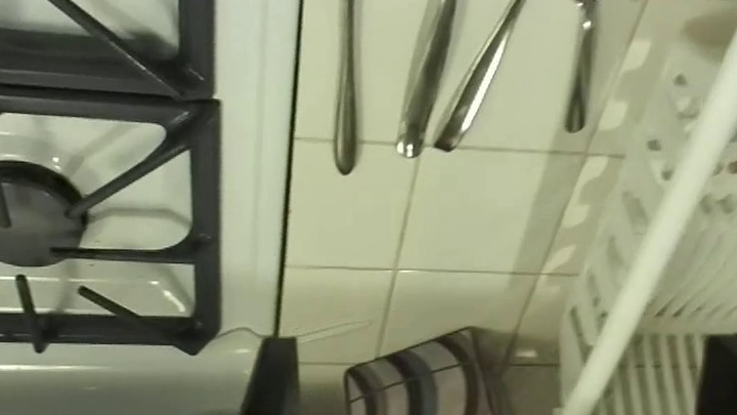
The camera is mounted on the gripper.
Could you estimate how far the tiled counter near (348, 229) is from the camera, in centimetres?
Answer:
53.1 cm
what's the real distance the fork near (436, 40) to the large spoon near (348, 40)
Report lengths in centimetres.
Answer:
5.1 cm
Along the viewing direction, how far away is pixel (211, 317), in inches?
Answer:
23.1 in
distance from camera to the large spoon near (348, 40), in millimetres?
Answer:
432 mm
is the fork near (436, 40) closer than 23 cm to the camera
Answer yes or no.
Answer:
no
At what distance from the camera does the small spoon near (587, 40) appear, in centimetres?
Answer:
44.7 cm
